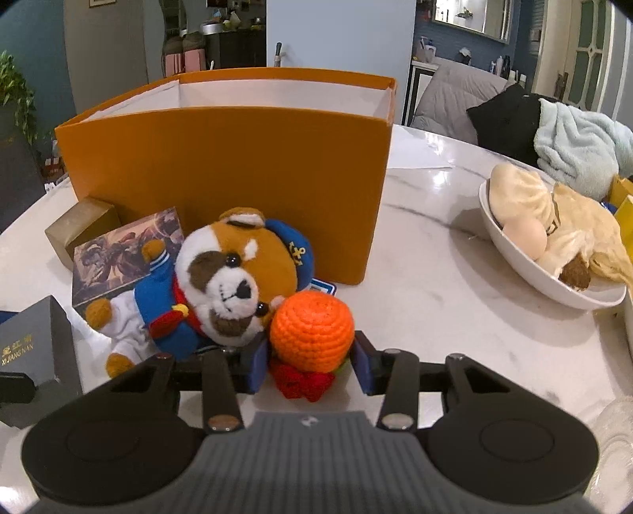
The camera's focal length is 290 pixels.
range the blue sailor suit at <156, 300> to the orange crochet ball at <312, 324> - 0.082 metres
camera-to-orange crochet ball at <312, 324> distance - 0.116 metres
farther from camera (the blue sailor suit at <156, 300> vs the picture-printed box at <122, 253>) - the picture-printed box
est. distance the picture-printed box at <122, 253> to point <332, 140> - 0.145 metres
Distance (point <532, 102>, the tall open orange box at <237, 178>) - 0.663 metres
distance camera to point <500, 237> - 0.195 metres
